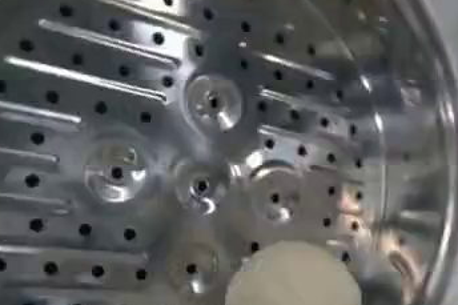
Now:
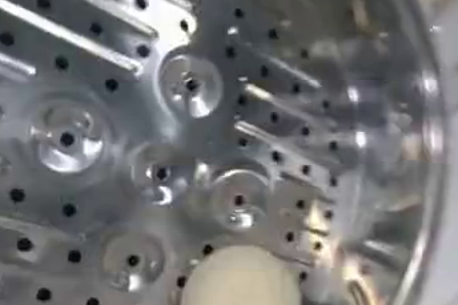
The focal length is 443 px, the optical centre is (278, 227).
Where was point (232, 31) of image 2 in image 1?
[242, 44]
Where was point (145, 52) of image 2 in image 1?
[170, 82]
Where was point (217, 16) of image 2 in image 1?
[227, 34]
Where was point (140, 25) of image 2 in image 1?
[161, 59]
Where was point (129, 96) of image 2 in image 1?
[162, 124]
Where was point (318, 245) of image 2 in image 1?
[355, 225]
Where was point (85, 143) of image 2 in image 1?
[133, 173]
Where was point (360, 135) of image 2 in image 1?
[376, 116]
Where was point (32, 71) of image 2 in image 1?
[78, 120]
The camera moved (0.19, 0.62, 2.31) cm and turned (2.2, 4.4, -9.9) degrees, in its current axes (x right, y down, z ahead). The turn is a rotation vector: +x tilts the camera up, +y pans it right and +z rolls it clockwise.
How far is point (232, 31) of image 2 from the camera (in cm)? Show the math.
Match in image 1: (242, 44)
Lens distortion: small
Corrected for the turn = (242, 44) rotated by (-2.2, -4.4, 9.9) degrees = (239, 56)
Parallax in y = 56 - 31 = 25 px
Pixels from centre = 56 - 227 = -171 px
Depth = (focal length * move down - pixels from centre * move ahead) / parallax = (443 * 0.62 - (-171) * 2.31) / 25 = (274.66 - (-395.01)) / 25 = 669.67 / 25 = 26.8 cm
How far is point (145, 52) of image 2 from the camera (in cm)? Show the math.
Match in image 1: (170, 82)
Lens distortion: small
Corrected for the turn = (170, 82) rotated by (-2.2, -4.4, 9.9) degrees = (161, 79)
Parallax in y = 79 - 52 = 27 px
Pixels from centre = 79 - 227 = -148 px
Depth = (focal length * move down - pixels from centre * move ahead) / parallax = (443 * 0.62 - (-148) * 2.31) / 27 = (274.66 - (-341.88)) / 27 = 616.54 / 27 = 22.8 cm
